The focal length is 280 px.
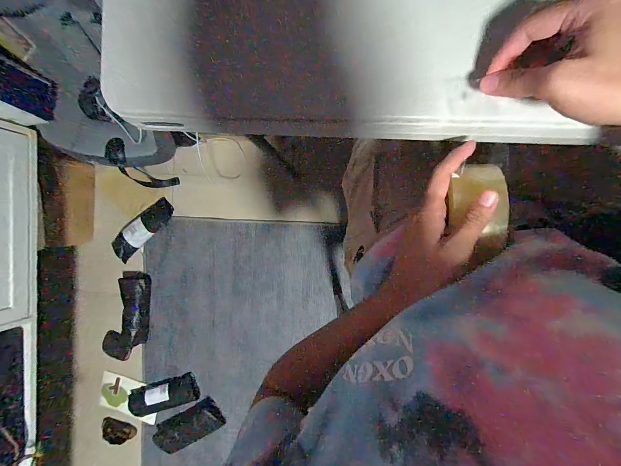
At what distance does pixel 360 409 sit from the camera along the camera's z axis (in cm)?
18.9

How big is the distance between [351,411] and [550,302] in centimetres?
18.1

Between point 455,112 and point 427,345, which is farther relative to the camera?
point 455,112

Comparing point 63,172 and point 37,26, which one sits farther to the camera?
point 63,172

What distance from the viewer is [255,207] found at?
3.709 feet

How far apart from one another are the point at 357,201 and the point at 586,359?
361 mm

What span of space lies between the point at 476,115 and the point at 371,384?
262 mm

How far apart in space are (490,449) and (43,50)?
1343 mm

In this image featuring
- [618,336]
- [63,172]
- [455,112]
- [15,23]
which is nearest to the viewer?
[618,336]

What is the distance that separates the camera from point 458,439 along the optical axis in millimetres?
158

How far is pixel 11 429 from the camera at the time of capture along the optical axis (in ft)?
2.76

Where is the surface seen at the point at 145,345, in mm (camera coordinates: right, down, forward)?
(-677, 462, 1161)

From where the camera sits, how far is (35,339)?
0.87 meters

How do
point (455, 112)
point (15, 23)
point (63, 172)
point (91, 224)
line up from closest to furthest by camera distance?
point (455, 112)
point (15, 23)
point (63, 172)
point (91, 224)

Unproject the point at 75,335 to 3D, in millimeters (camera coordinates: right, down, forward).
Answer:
(-944, 413, 1135)

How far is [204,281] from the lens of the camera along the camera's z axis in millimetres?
1135

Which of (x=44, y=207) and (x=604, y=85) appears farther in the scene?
(x=44, y=207)

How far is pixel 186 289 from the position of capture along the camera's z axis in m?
1.15

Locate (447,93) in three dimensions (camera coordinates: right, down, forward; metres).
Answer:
(0.135, -0.137, 0.277)

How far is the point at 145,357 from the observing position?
1160 mm

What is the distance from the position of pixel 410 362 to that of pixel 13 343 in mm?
1070

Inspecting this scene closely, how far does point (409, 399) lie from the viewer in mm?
183

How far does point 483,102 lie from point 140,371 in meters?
1.47
